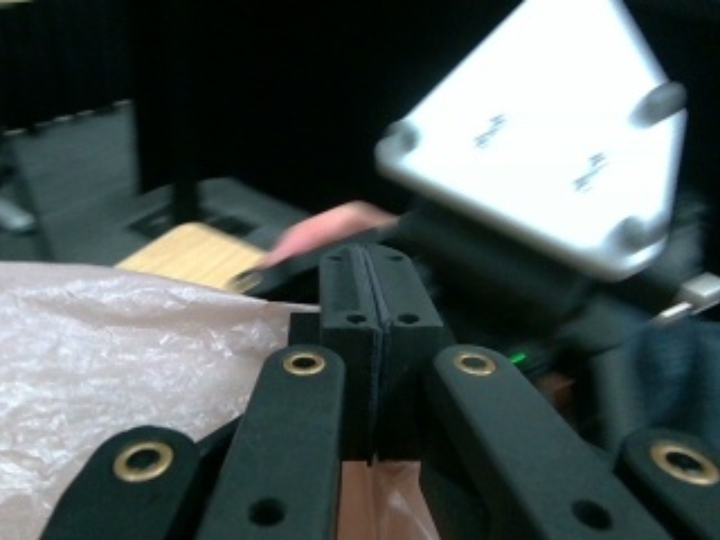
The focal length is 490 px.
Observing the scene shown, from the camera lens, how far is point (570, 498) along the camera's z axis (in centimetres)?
5.1

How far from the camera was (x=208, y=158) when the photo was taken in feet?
5.488

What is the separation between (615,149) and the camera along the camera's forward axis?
97 mm

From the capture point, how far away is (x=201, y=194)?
66.40 inches

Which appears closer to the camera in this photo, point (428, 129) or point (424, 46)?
point (428, 129)

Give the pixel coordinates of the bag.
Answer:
[41,381]

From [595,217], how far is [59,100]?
259.9 centimetres

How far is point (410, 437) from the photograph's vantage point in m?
0.084

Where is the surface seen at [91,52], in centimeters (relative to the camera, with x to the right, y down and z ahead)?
(-125.4, -101.4, 215.9)

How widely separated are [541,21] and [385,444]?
9.8cm

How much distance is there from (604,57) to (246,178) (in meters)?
1.673

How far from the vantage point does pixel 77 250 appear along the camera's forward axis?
4.958ft

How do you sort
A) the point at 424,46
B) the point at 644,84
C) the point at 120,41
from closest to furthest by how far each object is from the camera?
the point at 644,84
the point at 424,46
the point at 120,41

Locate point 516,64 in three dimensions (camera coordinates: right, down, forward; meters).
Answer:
(0.033, -0.045, 0.109)

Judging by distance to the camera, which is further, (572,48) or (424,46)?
(424,46)

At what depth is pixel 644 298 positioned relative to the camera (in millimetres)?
107

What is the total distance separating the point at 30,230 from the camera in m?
1.528

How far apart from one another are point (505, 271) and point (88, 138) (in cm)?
245.7
